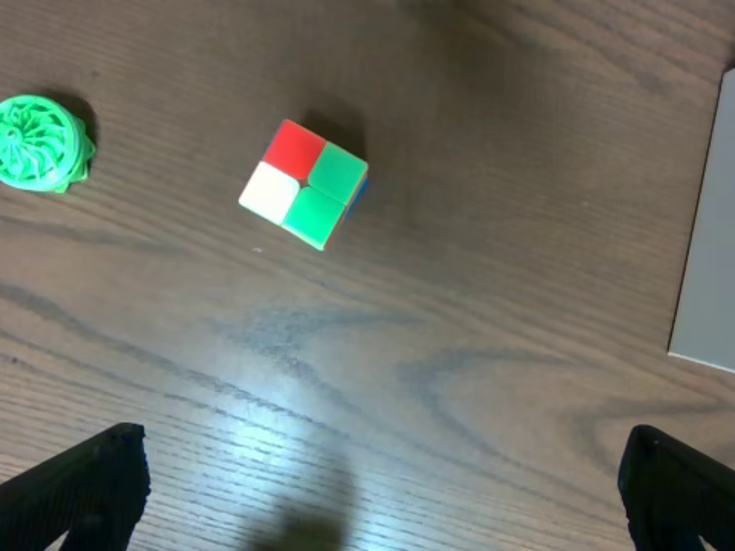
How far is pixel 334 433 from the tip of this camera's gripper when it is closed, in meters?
0.22

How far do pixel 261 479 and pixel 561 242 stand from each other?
0.24m

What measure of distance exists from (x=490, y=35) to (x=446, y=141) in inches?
2.83

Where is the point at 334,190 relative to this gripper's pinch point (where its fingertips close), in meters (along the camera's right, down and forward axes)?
(-0.018, -0.077, 0.158)

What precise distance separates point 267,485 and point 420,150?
0.743ft

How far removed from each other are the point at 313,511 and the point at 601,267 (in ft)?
0.78

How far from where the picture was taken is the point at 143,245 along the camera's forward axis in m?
0.30

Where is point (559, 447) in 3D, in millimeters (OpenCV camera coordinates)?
(123, 110, 314)

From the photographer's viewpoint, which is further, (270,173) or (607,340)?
(607,340)

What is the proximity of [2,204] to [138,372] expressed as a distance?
127 millimetres

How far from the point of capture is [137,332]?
30.0cm

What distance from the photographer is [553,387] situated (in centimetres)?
31.3

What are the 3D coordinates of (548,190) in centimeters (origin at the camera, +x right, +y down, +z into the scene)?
(11.4, -5.3, 31.0)

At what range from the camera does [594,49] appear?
309mm

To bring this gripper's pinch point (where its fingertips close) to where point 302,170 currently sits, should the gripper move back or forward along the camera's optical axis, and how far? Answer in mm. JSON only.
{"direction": "forward", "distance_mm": 157}

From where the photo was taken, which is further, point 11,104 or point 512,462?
point 512,462

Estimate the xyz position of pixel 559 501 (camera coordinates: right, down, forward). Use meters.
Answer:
(0.124, 0.145, 0.315)

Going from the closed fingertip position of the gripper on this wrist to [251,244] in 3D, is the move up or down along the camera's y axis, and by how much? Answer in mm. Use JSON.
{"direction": "up", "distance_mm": 53}

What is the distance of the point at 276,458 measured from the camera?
306 millimetres

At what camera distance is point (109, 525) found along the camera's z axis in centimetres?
8.4

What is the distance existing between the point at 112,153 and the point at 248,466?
205mm

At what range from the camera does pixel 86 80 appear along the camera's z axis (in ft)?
0.97

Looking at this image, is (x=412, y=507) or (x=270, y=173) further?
(x=412, y=507)

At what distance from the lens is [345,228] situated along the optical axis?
304 millimetres

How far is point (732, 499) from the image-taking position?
0.214 ft
